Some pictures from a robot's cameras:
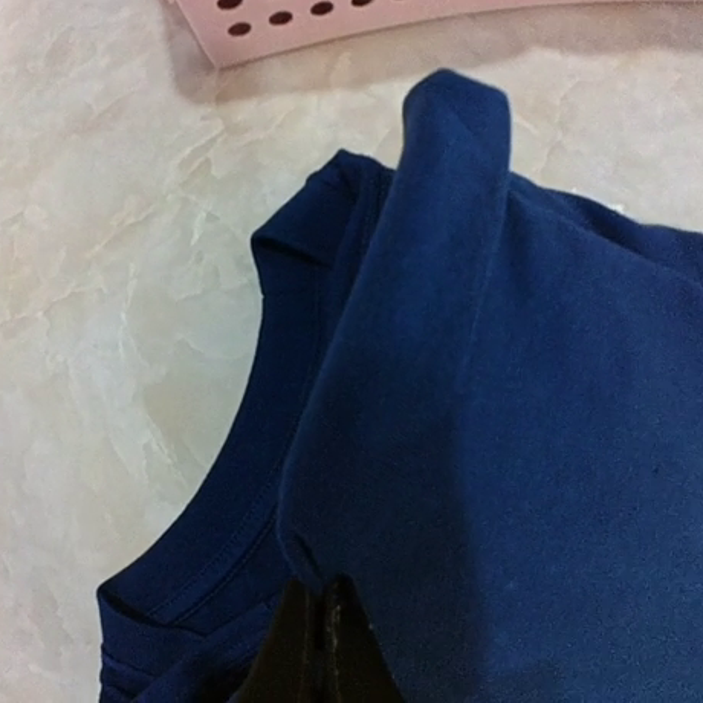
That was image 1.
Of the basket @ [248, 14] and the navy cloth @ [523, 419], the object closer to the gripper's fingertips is the navy cloth.
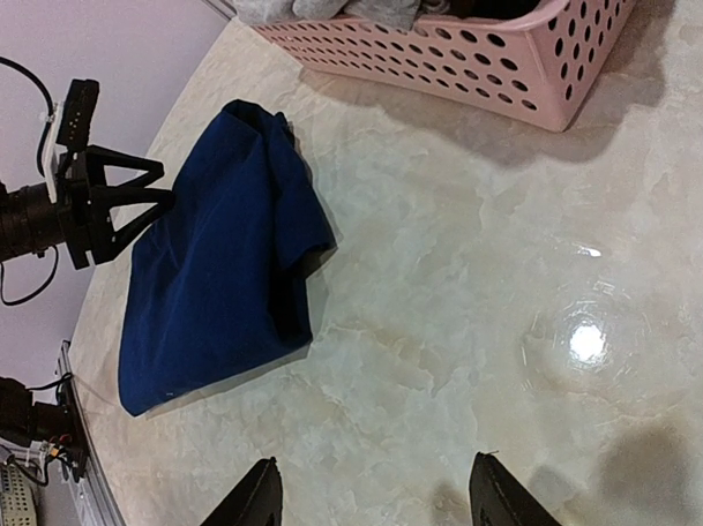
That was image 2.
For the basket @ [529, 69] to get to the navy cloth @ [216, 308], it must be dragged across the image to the left.
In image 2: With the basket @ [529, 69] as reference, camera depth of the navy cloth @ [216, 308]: farther.
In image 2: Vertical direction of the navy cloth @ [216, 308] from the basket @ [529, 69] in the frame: down
